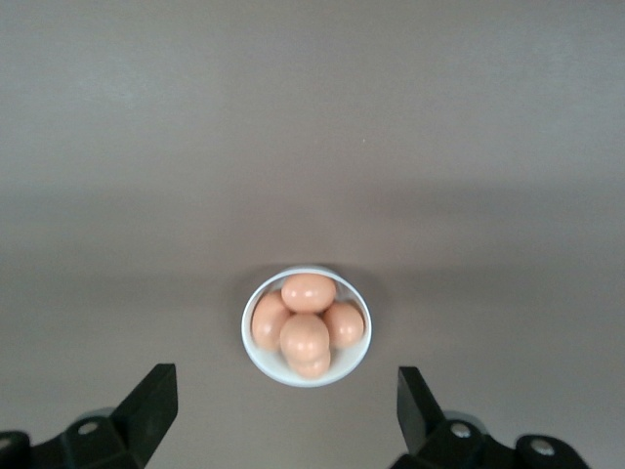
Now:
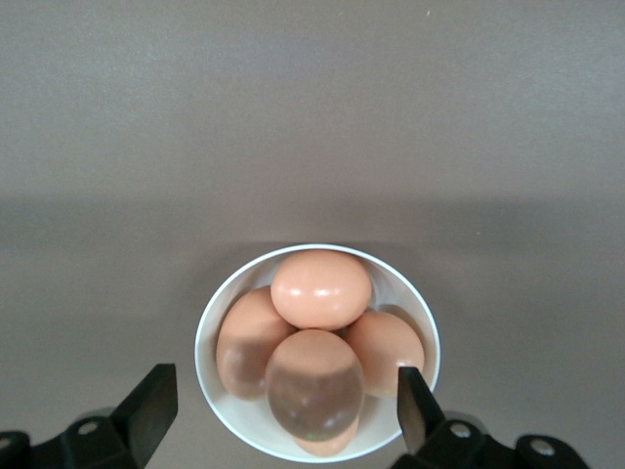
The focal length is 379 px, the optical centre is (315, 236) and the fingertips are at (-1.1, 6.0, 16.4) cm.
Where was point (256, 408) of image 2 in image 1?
[273, 355]
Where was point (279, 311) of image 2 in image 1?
[285, 303]
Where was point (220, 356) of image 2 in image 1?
[254, 328]
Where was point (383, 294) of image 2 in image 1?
[345, 293]
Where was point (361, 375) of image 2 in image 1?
[329, 336]
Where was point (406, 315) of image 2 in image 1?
[356, 304]
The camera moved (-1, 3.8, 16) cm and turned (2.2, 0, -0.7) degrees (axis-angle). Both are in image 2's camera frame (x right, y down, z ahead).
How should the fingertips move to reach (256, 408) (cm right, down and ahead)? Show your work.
In image 1: (273, 355)
Lens distortion: small
With the camera's turn undone = (273, 355) rotated by (-2.2, 0, 0.7) degrees = (271, 371)
Parallax in y = 371 - 408 = -37 px
Pixels from centre = 371 - 236 = 135 px
Depth = (focal length * move down - pixels from centre * move ahead) / parallax = (379 * 3.8 - 135 * 16) / (-37) = (1440.2 - 2160) / (-37) = -719.8 / (-37) = 19.5 cm
Right of the camera ≈ -3.0 cm
Down from the camera ≈ 9.0 cm
From the fingertips = (right, down, depth) - fingertips = (-3.0, 9.0, 19.5) - (-1.1, 6.0, 16.4) = (-1.9, 3.0, 3.1) cm
Between the fingers? no
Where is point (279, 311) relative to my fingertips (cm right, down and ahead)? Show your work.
In image 1: (285, 303)
Lens distortion: small
With the camera's turn undone = (285, 303) rotated by (-2.2, 0, 0.7) degrees = (284, 318)
Parallax in y = 318 - 311 = 7 px, too small to triangulate
Depth ≈ 18.5 cm
Right of the camera = (x - centre x) * depth / focal length = (279 - 315) * 18.5 / 379 = -1.8 cm
Down from the camera = (y - centre y) * depth / focal length = (311 - 236) * 18.5 / 379 = 3.7 cm
From the fingertips = (right, down, depth) - fingertips = (-1.8, 3.7, 18.5) - (-1.1, 6.0, 16.4) = (-0.7, -2.3, 2.1) cm
Between the fingers? no
